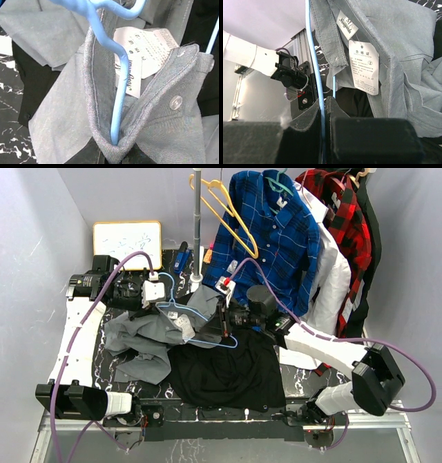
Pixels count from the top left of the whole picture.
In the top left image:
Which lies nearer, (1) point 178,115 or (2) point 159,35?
(1) point 178,115

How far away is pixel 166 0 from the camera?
276 mm

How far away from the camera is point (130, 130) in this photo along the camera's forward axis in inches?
4.43

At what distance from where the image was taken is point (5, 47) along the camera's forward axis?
429 mm

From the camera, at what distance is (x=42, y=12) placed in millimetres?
380

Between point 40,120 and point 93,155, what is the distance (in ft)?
0.741

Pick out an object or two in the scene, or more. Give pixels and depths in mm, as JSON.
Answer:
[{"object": "white label", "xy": [138, 60], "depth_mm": 205}]

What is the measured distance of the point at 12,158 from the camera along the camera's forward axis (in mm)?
439

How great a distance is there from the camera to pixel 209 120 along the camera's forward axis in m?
0.329

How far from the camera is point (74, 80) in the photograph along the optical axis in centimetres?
29.2

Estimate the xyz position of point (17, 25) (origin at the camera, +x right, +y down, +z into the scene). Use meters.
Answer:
(-0.131, -0.080, 0.365)

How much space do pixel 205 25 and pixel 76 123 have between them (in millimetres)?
222

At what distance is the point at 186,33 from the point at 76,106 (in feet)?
0.634

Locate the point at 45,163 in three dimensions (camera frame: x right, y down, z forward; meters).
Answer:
(-0.075, 0.096, 0.287)

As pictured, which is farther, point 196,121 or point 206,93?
point 206,93

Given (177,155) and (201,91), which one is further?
(201,91)

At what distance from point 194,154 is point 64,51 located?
24.7 cm

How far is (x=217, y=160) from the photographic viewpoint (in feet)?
1.071
